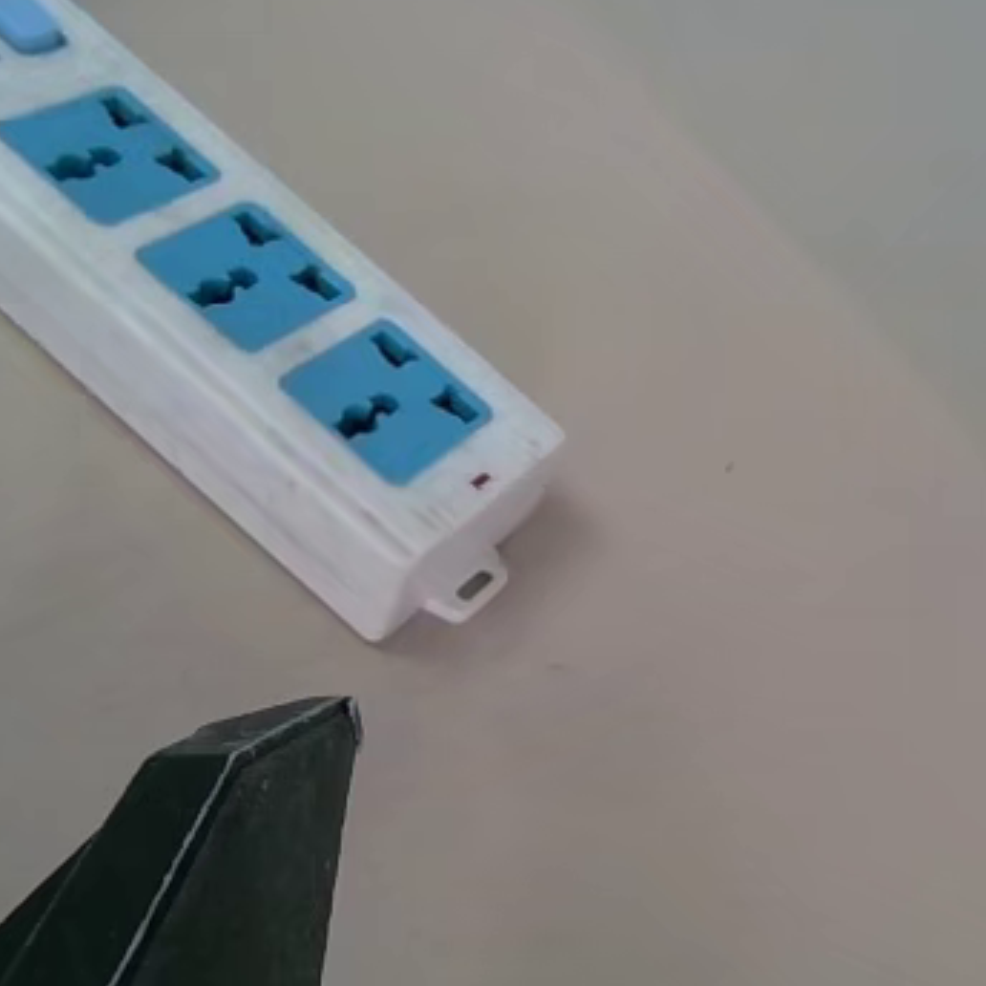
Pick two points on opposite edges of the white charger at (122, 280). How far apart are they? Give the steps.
Actual size ≈ 6.1 cm
Edge pixels: (54, 356), (240, 149)
Size in the image = √((240 − 54)² + (356 − 149)²) = 278 px
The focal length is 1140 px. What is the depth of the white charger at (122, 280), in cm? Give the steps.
Distance from the camera = focal length × actual size / size in the image = 1140 × 6.1 / 278 = 25.0 cm
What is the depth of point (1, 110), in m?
0.232
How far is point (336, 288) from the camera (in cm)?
24.5
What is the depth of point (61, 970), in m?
0.060
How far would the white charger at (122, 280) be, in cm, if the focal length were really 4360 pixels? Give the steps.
Distance from the camera = focal length × actual size / size in the image = 4360 × 6.1 / 278 = 95.7 cm
